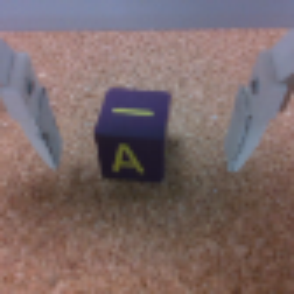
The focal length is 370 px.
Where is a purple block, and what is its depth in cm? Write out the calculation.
Location: (131, 127)
Edges: (127, 175), (135, 92)
Apparent size = sqrt((135 - 127)^2 + (175 - 92)^2) = 83 px
Physical size ≈ 4.3 cm
Distance from the camera = focal length * physical size / apparent size = 370 * 4.3 / 83 = 19.2 cm
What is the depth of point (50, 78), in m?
0.257
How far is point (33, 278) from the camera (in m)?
0.164
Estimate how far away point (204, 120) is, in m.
0.227
